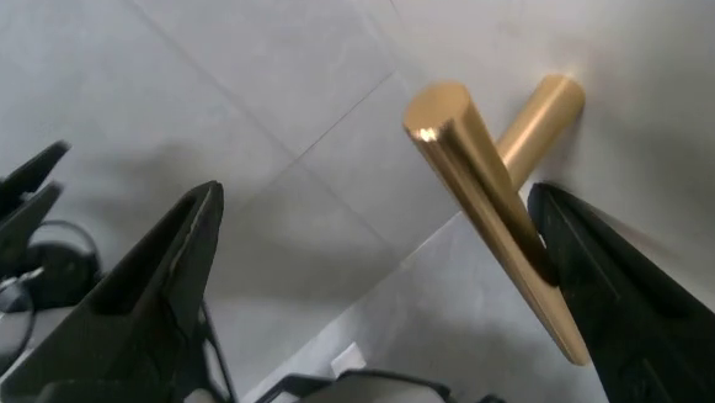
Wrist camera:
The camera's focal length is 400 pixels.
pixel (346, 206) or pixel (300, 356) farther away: pixel (300, 356)
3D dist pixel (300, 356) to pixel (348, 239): 352 mm
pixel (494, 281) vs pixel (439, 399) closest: pixel (439, 399)
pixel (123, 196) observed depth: 574 mm
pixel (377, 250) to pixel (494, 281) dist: 234 mm
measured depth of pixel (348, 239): 790 mm
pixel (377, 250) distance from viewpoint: 838 mm
